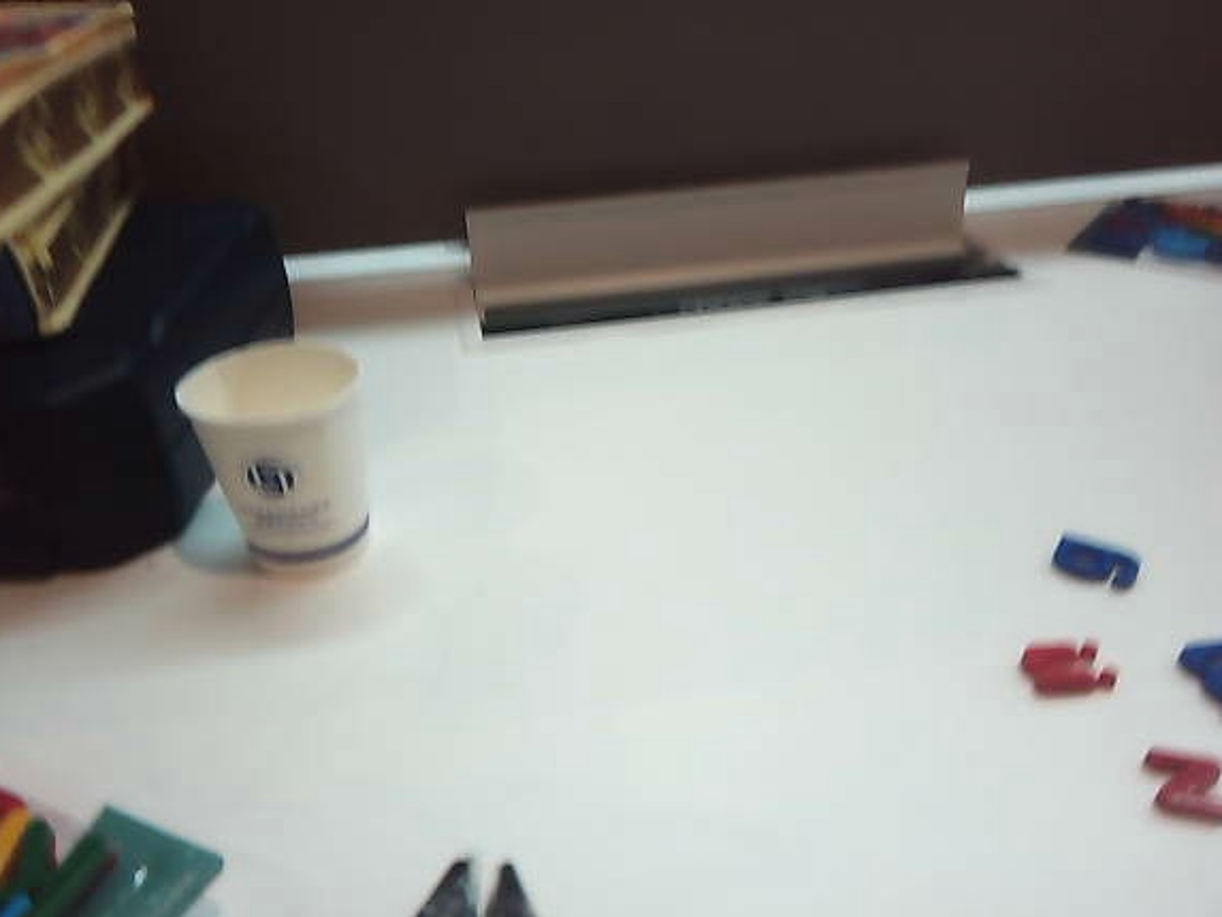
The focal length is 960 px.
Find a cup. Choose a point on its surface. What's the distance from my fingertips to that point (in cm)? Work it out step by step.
Where the fingertips would meet: pixel (480, 902), depth ≈ 9.5 cm
Cup: pixel (284, 459), depth ≈ 38.5 cm
Ahead = object depth - fingertip depth = 38.5 - 9.5 = 29.0 cm
Right of the fingertips ≈ -10.6 cm
Down from the fingertips ≈ -6.0 cm
Straight-line distance = sqrt(ahead^2 + right^2 + down^2) = sqrt(29.0^2 + (-10.6)^2 + (-6.0)^2) = 31.5 cm
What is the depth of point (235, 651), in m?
0.39
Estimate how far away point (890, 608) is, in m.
0.39
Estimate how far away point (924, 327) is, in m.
0.61
